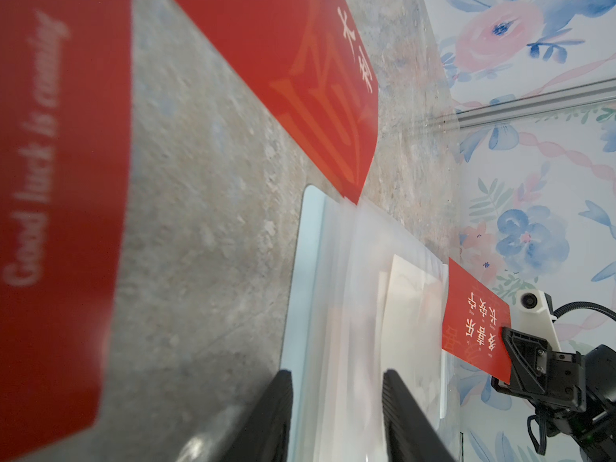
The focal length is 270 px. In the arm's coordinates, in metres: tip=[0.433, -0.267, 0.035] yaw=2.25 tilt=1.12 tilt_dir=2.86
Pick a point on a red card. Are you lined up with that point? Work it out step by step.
Red card: pixel (476, 316)
Going straight down, the gripper lands at: (301, 369)
Error right in the picture ≈ 0.262 m
Error up in the picture ≈ -0.028 m (measured in the arm's xy plane; from this camera angle, the point appears above the landing spot)
Picture right, in the arm's axes = (cos(yaw), sin(yaw)) = (cos(2.25), sin(2.25)) = (-0.628, 0.778)
Picture up, in the arm's axes = (-sin(yaw), cos(yaw)) = (-0.778, -0.628)
Move = error right × picture right + error up × picture up = 0.262 × (-0.628, 0.778) + (-0.028) × (-0.778, -0.628) = (-0.143, 0.221) m
New position = tip + move = (0.433, -0.267) + (-0.143, 0.221) = (0.290, -0.046) m
Length of the move = √((-0.143)² + 0.221²) = 0.263 m
Lined up (within 0.02 m)? 0.263 ≥ 0.02, so no
